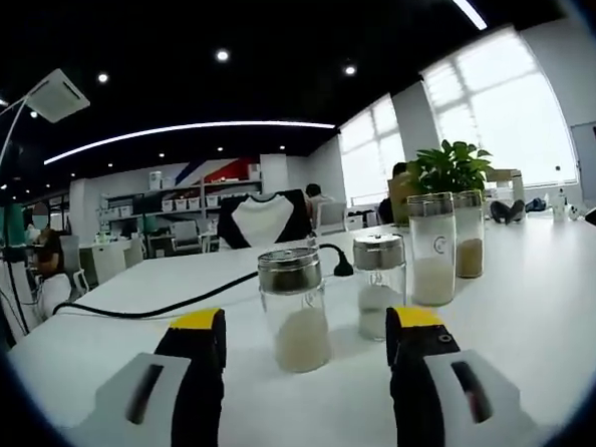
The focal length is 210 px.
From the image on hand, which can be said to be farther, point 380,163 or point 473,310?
point 380,163

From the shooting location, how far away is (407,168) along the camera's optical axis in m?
0.819

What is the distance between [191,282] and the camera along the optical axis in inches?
15.30

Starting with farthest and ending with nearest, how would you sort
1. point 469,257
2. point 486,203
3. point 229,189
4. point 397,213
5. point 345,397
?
point 229,189 → point 397,213 → point 486,203 → point 469,257 → point 345,397

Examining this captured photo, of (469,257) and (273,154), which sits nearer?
(469,257)

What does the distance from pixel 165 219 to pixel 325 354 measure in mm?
5133

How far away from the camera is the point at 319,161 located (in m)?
5.006

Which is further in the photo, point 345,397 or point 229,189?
point 229,189

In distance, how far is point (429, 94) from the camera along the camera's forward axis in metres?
1.969

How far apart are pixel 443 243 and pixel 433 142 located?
2663 mm

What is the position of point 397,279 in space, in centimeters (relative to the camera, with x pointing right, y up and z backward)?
(7.8, -4.4, -14.9)

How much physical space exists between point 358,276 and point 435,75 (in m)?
3.050

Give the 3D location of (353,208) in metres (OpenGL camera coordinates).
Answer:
(1.046, 0.272, -3.872)

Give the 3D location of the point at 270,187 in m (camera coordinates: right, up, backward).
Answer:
(-0.661, 0.846, -4.957)

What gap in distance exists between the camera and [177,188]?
4285mm

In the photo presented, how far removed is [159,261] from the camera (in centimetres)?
67.8

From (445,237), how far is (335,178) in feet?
14.609

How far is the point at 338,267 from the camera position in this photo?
348 mm

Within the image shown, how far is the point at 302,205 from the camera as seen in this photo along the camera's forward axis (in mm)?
1034

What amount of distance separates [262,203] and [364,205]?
9.768 feet

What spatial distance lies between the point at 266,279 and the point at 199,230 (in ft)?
15.135

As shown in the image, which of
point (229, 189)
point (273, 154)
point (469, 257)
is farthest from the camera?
point (273, 154)

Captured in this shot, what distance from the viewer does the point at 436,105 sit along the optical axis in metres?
1.932
